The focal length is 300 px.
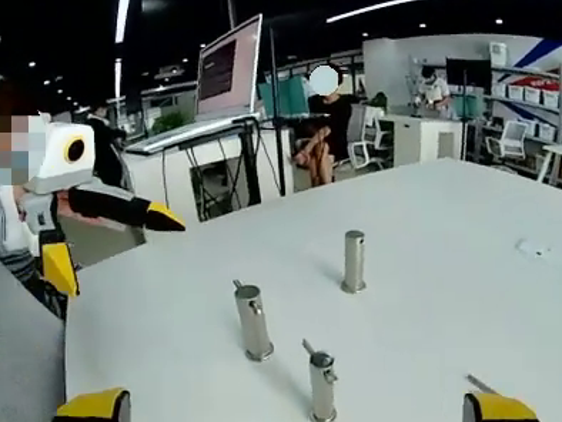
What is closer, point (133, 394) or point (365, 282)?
point (133, 394)

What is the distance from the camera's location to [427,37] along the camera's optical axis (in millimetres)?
4655

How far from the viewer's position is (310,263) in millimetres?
374

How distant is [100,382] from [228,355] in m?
0.128

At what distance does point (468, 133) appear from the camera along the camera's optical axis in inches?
156.67

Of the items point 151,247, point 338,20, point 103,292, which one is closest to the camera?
point 103,292

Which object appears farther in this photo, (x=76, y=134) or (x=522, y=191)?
(x=522, y=191)

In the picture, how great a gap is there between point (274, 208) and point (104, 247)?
2.422 metres

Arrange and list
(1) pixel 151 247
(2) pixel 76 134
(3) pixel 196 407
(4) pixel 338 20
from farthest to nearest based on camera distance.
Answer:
(4) pixel 338 20, (1) pixel 151 247, (2) pixel 76 134, (3) pixel 196 407

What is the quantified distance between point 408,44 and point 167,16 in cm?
437.7

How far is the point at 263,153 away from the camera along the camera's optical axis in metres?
2.148

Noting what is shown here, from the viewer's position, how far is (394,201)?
565 mm

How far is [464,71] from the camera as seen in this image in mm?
2965

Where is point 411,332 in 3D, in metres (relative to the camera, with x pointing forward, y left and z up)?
(0.237, -0.118, -0.105)

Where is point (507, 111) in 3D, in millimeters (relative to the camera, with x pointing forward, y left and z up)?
(3853, -3724, 1869)

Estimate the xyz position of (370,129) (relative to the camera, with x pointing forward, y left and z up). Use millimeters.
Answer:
(3454, -1055, 1014)

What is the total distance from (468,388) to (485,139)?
15.651ft

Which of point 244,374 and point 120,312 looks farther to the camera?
point 120,312

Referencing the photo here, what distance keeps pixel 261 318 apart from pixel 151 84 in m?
5.731

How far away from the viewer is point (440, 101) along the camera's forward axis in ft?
12.727

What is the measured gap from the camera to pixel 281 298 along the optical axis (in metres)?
0.309

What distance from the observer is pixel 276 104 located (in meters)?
1.822

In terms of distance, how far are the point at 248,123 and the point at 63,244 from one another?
0.508 metres
